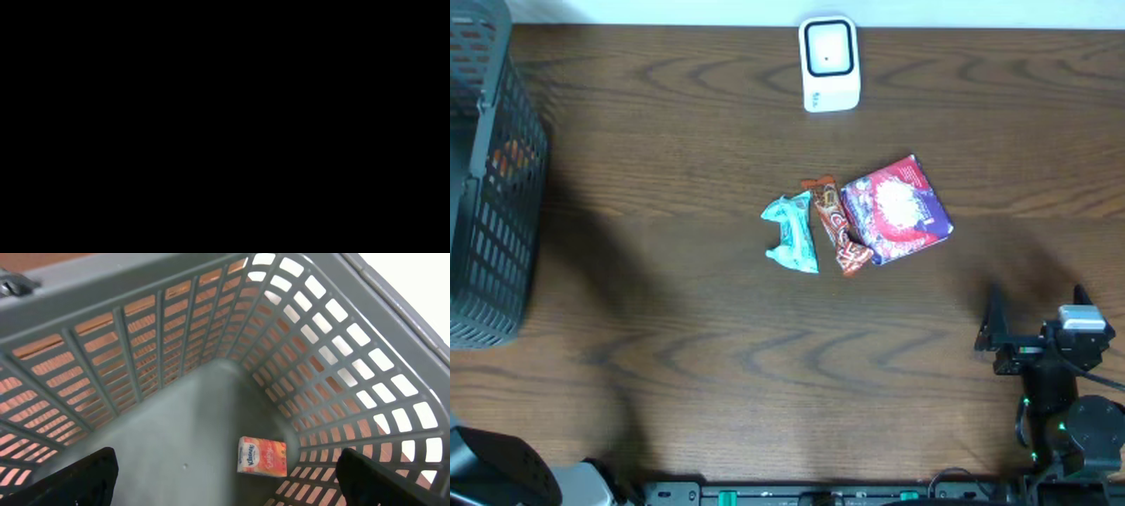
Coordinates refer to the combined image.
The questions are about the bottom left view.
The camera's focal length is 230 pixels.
(1) Fingertips to the grey basket at <177, 337>: how far in centimetres?
Solution: 19.1 cm
(2) Should the jaws be shifted right to match up with the orange tissue pack at <261, 458>?
Solution: Yes
(3) Along the gripper's forward direction, how far do the fingertips have left to the orange tissue pack at <261, 458> in centimetres?
Solution: 18.5 cm
